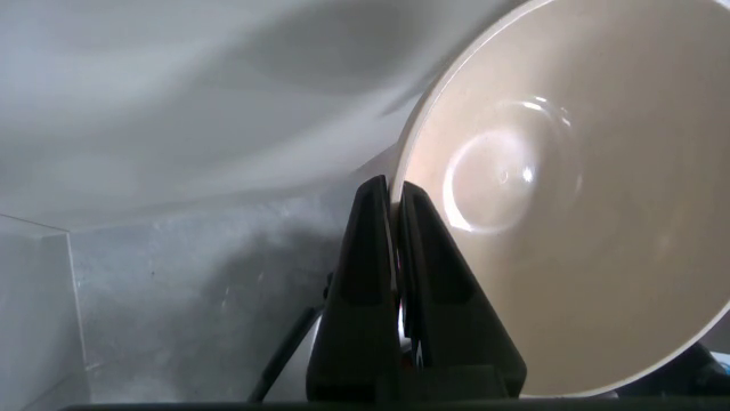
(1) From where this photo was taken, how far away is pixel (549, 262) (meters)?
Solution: Depth: 0.17 m.
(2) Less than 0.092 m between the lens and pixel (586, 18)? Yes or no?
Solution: no
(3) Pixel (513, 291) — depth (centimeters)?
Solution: Estimated at 17 cm.
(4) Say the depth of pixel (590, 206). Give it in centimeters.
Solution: It's 16 cm away.
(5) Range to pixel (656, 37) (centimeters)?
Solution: Pixel (656, 37) sits about 12 cm away.
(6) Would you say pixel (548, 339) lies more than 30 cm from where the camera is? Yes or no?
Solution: no
